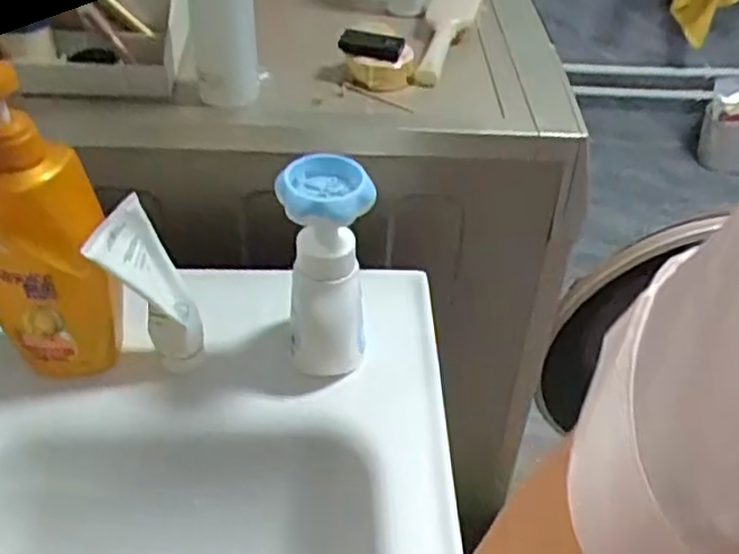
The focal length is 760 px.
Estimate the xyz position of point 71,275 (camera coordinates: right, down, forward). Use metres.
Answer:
(-0.212, -0.002, 0.561)

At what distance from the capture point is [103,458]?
616 millimetres

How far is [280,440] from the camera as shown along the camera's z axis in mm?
628

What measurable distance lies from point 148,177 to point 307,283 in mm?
238

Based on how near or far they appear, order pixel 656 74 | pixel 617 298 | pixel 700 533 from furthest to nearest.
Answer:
1. pixel 656 74
2. pixel 617 298
3. pixel 700 533

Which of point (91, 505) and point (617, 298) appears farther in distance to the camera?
point (617, 298)

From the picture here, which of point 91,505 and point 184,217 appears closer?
point 91,505

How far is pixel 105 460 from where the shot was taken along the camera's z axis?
2.022 ft

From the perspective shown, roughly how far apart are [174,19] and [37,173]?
244 millimetres

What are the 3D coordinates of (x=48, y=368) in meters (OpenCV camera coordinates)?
(-0.258, 0.073, 0.639)

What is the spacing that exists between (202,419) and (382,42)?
388 millimetres

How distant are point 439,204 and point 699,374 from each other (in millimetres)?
591

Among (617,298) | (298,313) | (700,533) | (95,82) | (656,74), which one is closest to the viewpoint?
(700,533)

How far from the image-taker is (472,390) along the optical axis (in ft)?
3.40

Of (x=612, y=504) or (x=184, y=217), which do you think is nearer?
(x=612, y=504)

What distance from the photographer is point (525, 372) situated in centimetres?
102.4

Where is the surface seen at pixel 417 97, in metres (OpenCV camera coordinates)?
(0.048, -0.180, 0.752)

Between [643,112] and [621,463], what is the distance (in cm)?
174.6

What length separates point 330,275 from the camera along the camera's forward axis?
23.17 inches

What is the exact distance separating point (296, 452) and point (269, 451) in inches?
0.85

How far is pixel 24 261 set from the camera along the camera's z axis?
0.55 metres

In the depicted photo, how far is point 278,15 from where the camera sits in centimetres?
88.1

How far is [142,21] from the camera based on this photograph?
2.379ft
